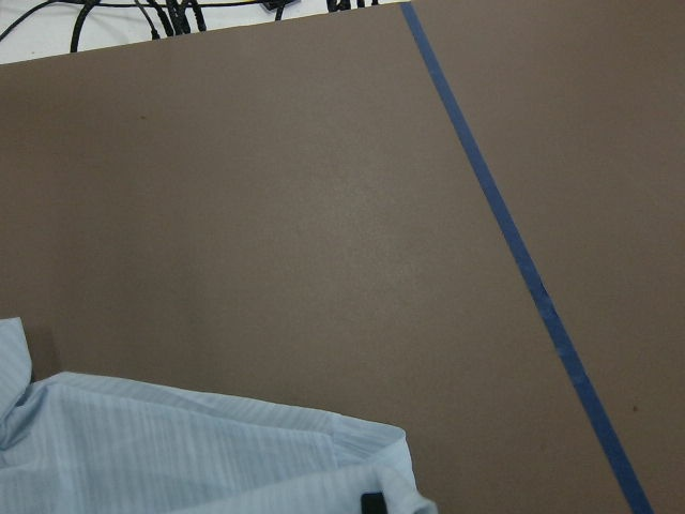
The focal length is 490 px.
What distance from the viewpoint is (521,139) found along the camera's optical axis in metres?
0.343

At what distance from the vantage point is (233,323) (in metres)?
0.276

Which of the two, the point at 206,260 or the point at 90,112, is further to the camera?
the point at 90,112

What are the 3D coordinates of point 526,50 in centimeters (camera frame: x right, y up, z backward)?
(14.2, 16.0, -38.6)

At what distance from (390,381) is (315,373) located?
40mm

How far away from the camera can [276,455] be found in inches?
9.44

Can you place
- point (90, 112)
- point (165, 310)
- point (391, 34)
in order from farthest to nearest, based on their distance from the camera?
point (391, 34) > point (90, 112) > point (165, 310)

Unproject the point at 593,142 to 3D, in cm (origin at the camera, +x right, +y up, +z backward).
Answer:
(17.3, 7.8, -34.3)

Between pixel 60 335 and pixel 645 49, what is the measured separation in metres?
0.460

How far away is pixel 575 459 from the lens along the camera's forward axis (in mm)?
245

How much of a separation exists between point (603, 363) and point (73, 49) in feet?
1.491

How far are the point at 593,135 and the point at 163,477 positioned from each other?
0.341 meters

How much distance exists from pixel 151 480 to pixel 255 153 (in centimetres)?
20.4

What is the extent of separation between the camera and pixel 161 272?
29.0cm

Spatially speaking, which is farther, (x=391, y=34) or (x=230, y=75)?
(x=391, y=34)

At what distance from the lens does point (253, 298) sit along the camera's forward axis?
28.3cm

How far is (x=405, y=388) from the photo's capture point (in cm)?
26.0

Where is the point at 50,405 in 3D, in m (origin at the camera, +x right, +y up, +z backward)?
(-0.150, -0.077, -0.252)

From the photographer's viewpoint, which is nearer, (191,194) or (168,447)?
(168,447)

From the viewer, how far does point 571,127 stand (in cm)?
34.9

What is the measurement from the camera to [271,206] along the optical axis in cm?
31.4

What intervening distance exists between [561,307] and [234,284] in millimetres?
188

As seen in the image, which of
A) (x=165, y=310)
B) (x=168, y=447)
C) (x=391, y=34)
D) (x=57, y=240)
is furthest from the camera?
(x=391, y=34)
